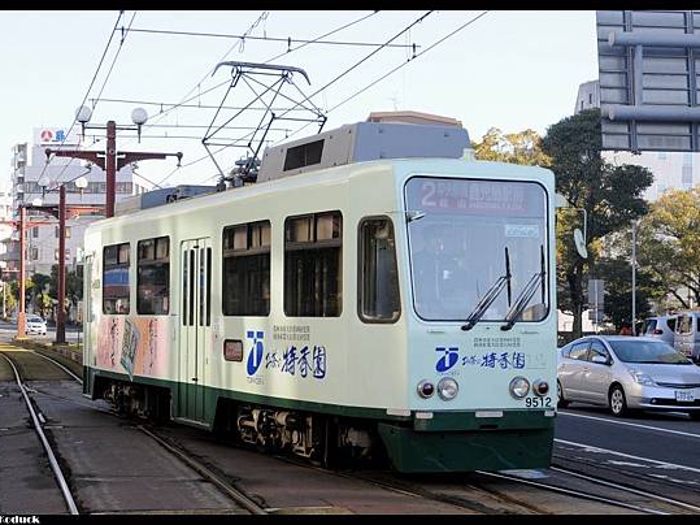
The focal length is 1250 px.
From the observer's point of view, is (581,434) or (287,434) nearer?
(287,434)

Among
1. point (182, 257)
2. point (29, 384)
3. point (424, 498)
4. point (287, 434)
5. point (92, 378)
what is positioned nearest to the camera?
point (424, 498)

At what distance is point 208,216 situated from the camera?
14.7m

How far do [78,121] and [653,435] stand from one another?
21.0 metres

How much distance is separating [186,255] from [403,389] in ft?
16.9

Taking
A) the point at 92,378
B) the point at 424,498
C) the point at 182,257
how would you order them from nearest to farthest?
the point at 424,498 → the point at 182,257 → the point at 92,378

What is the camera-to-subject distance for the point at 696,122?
20.5m

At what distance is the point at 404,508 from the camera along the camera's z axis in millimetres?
10233

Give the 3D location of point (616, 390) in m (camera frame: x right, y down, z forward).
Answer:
(4.48, 2.15, 21.15)

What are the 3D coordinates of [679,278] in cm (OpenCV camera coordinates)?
(1718, 85, 6546)

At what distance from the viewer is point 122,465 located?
1320cm

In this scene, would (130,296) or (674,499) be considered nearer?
(674,499)

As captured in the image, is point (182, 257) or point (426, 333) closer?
point (426, 333)

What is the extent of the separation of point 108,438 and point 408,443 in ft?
20.6

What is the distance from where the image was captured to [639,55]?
20.6 metres

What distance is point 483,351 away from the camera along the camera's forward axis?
11398 mm

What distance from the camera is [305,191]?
1246 cm

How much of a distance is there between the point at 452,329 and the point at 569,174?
45668 mm

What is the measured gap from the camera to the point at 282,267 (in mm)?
12766

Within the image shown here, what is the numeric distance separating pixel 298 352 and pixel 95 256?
8.20 metres

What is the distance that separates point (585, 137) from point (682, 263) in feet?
36.9

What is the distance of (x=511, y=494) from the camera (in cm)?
1118

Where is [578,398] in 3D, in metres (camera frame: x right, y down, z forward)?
(4.07, 2.42, 22.38)
